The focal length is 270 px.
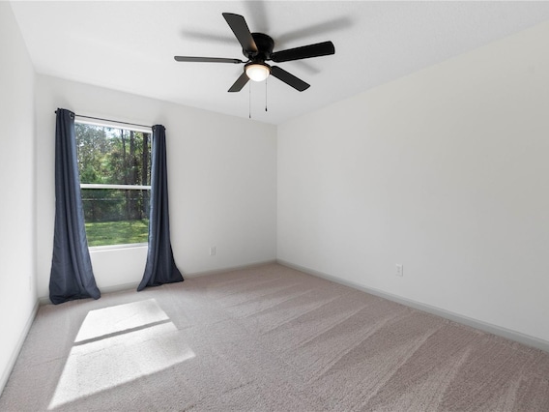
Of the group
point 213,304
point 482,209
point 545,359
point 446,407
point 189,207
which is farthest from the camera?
point 189,207

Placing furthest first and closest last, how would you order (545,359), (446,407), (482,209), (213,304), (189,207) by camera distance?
(189,207) → (213,304) → (482,209) → (545,359) → (446,407)

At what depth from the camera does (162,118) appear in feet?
12.3

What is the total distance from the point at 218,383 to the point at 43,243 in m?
2.63

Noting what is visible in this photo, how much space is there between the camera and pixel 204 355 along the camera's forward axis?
206 cm

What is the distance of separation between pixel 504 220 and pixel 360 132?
5.93 ft

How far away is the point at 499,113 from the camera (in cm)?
221

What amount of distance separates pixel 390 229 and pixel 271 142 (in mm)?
2626

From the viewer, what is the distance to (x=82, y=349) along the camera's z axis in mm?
2169

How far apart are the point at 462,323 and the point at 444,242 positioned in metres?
0.77

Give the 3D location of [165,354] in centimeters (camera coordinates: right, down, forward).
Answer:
(-82, 113, 208)

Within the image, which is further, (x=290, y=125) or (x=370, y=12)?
(x=290, y=125)

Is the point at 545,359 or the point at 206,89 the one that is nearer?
the point at 545,359

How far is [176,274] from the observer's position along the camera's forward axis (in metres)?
3.80

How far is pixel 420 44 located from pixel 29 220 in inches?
156

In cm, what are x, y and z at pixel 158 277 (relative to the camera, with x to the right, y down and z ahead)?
(-155, 96, 370)

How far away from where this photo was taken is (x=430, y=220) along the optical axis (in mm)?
2693

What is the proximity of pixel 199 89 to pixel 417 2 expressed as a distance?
2426 millimetres

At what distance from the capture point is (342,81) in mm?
3026

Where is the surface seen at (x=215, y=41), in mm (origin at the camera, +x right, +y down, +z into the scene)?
(-504, -1413, 2331)

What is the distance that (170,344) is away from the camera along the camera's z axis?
2.22 meters

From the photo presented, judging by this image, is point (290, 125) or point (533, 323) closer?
point (533, 323)

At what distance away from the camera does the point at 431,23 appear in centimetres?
203
